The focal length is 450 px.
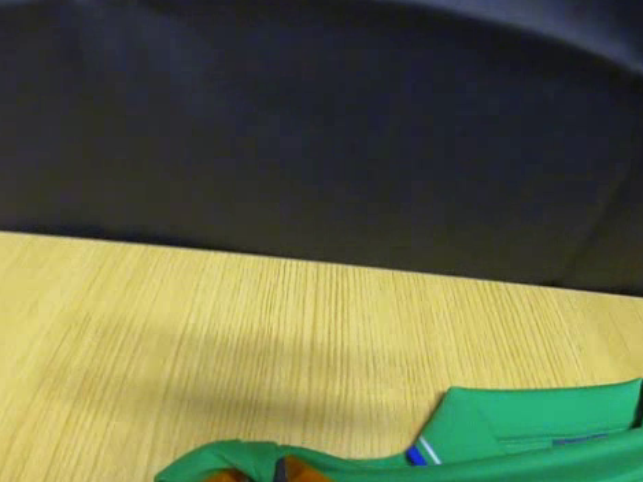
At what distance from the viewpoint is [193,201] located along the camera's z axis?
24.5cm

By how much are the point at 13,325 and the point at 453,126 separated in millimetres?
276

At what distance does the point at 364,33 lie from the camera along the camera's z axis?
6.95 inches

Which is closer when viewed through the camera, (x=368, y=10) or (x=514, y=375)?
(x=368, y=10)

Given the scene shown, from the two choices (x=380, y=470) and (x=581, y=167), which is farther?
(x=581, y=167)

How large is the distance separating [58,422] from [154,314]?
0.09 metres

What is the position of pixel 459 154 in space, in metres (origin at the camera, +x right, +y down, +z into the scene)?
(0.072, -0.053, 0.218)

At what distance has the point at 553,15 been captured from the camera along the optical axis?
0.528ft

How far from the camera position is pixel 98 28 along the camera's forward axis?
169 mm

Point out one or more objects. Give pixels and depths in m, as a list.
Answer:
- collar (540, 416): 0.195 m
- wooden table (61, 403): 0.181 m

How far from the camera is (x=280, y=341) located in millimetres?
225

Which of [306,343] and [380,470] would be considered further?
[306,343]

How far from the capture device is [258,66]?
7.45 inches

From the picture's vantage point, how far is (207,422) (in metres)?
0.19

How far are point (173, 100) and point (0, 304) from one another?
0.584 feet

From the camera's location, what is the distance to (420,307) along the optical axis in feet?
0.83

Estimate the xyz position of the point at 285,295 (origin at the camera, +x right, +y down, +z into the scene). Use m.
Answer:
(-0.021, 0.036, 0.252)

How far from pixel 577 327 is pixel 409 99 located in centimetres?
19.8
